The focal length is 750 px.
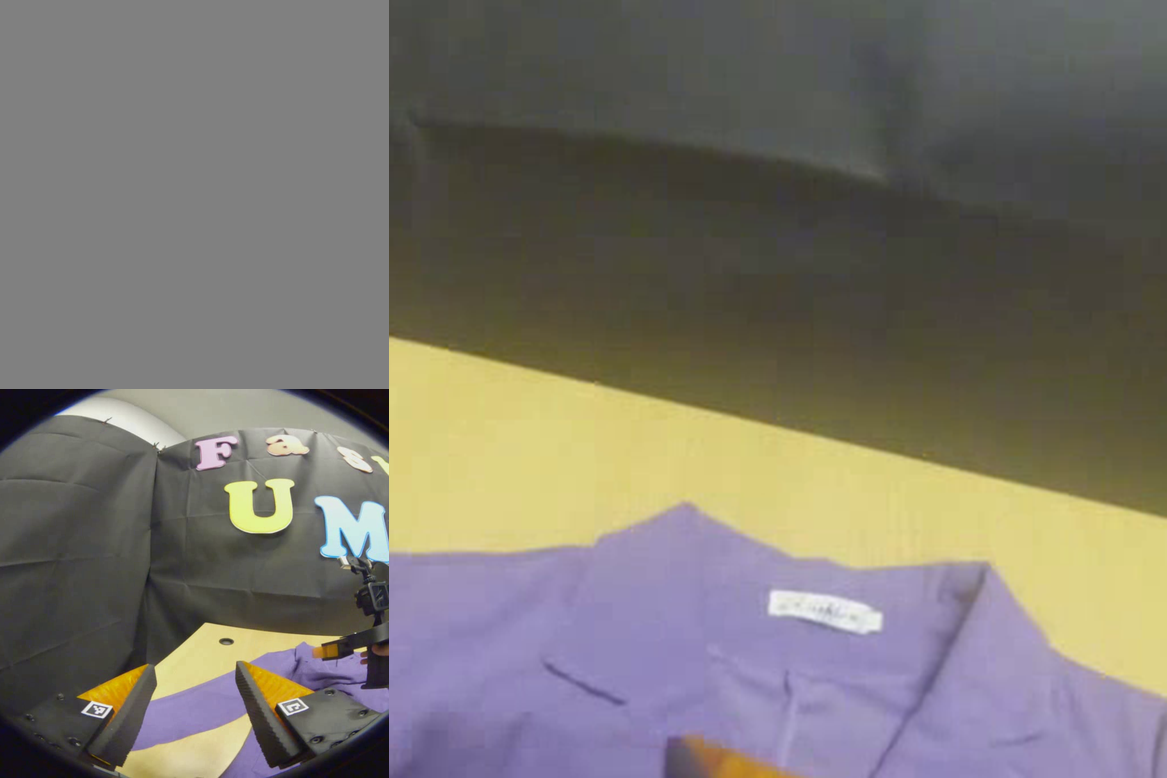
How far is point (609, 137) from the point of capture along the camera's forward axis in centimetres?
40.2

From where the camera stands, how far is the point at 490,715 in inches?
9.51

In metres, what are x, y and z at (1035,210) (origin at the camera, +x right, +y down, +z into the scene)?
(0.149, -0.108, 0.380)

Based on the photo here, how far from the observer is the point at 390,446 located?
0.383 m

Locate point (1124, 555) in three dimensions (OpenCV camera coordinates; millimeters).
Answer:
(230, 111, 423)

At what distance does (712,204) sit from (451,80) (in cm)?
19.1

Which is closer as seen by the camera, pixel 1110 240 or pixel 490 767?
pixel 490 767

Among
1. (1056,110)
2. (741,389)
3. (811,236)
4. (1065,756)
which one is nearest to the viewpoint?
(1065,756)

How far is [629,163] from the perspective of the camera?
40.8 centimetres

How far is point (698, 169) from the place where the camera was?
404 mm

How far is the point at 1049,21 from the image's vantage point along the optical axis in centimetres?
32.5

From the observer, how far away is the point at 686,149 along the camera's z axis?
1.308 feet

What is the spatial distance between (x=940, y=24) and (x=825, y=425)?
11.05 inches

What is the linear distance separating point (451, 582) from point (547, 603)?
0.046 meters

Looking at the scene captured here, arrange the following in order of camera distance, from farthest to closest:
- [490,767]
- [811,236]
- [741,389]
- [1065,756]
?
[741,389]
[811,236]
[1065,756]
[490,767]

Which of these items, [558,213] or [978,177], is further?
[558,213]

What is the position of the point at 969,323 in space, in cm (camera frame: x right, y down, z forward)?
(11.5, -4.3, 42.1)

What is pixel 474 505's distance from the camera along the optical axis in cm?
35.4

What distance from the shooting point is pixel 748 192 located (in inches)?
15.98

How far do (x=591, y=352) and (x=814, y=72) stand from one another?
0.825ft

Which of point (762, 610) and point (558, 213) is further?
point (558, 213)

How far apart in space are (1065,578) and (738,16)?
0.391 meters

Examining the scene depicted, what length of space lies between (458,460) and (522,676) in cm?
17.2
